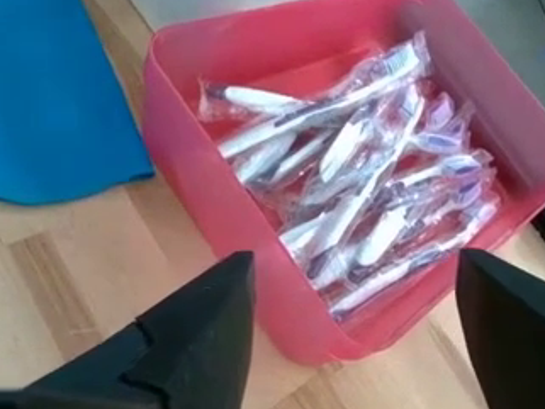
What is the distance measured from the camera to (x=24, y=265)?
263 mm

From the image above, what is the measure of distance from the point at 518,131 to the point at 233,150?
0.726 ft

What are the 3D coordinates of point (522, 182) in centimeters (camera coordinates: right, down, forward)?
(18.8, -1.7, 40.4)

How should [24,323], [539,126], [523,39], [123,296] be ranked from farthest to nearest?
[523,39] > [539,126] > [123,296] > [24,323]

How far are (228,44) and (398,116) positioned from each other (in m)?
0.130

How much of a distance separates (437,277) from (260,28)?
6.97 inches

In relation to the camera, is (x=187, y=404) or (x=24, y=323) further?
(x=24, y=323)

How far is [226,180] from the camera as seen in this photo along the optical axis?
25.7 cm

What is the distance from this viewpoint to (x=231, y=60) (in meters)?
0.327

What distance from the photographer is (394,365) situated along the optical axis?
31.2 centimetres

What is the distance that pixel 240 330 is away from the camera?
9.3 cm

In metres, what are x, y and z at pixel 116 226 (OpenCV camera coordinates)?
(-0.078, 0.011, 0.289)

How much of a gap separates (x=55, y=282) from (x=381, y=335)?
0.152 m

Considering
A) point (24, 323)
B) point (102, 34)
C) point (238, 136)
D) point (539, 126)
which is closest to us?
point (24, 323)

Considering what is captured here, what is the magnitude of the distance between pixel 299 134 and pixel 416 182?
8.6 cm

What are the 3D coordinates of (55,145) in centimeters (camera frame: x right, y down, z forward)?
(-11.1, -3.1, 29.3)

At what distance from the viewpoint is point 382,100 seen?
0.364 metres

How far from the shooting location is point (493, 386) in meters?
0.090

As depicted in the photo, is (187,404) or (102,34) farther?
(102,34)

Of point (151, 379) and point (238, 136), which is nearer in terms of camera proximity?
point (151, 379)

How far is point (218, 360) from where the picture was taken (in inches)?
3.18

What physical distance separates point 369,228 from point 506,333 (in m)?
0.243

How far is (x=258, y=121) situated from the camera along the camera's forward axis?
32.6cm
